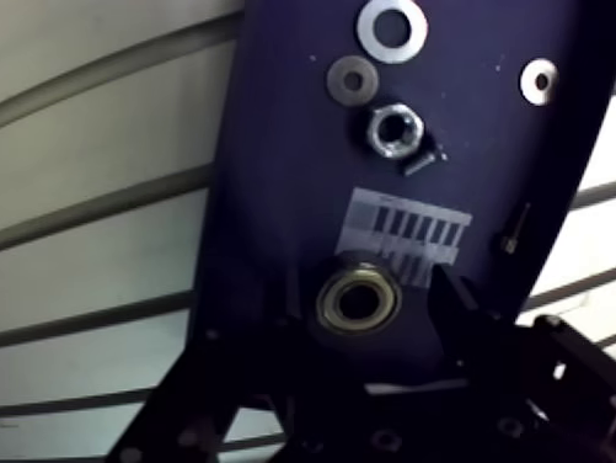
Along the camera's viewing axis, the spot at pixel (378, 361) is 0.206 m out.
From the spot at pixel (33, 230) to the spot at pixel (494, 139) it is 0.192 m.
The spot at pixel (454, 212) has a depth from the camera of 0.178 m.
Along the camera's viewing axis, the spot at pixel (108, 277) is 0.187 m out.
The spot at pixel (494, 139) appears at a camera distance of 0.166 m.
